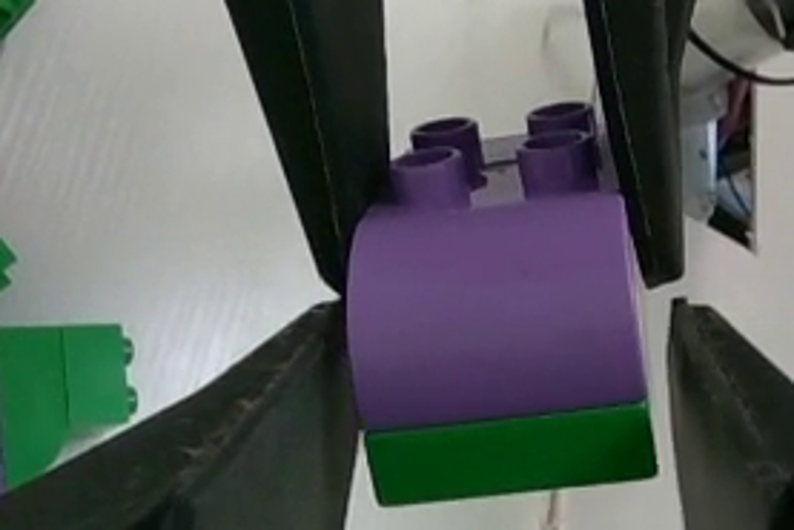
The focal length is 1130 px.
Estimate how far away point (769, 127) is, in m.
0.696
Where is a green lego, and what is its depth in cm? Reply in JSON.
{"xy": [586, 445], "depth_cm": 12.2}
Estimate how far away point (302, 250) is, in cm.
44.2
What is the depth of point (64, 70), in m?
0.398
